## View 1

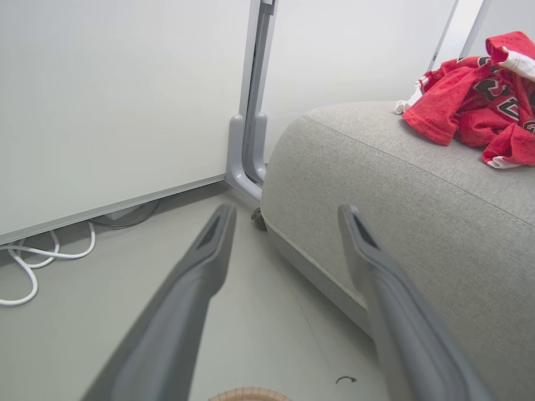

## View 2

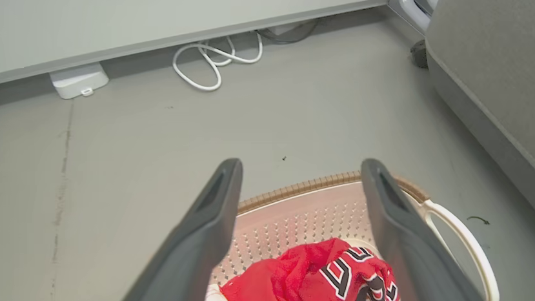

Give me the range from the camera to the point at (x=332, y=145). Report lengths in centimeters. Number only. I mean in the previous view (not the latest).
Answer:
39.1
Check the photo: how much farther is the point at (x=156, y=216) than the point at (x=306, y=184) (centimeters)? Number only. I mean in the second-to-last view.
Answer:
26.0
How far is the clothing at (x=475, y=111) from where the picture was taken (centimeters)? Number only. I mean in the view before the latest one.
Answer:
31.5
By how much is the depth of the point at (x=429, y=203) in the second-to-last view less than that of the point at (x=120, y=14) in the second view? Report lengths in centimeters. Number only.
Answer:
28.0
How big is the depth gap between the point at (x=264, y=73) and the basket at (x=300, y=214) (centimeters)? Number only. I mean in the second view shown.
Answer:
31.3
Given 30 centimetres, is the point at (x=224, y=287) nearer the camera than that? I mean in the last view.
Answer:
No
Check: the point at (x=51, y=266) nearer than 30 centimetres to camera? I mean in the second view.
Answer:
No
